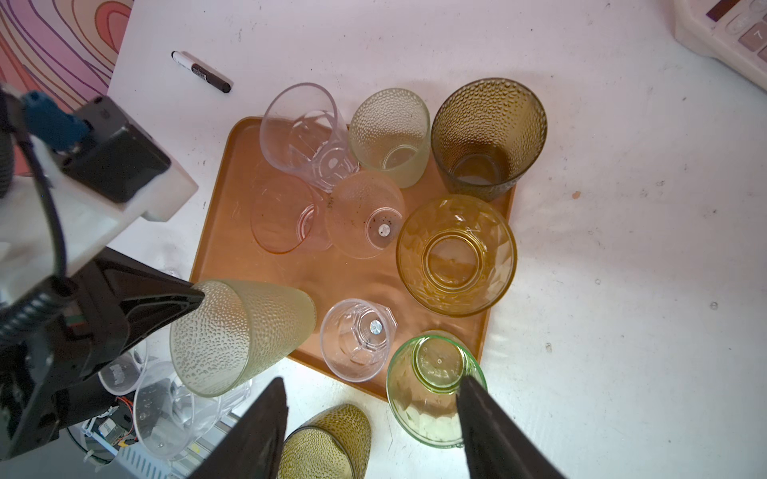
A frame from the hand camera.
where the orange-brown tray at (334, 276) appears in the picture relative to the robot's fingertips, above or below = above
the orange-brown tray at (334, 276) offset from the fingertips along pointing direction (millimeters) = 203
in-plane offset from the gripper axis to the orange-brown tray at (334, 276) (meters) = left by 0.04; down by 0.09
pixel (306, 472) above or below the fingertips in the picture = below
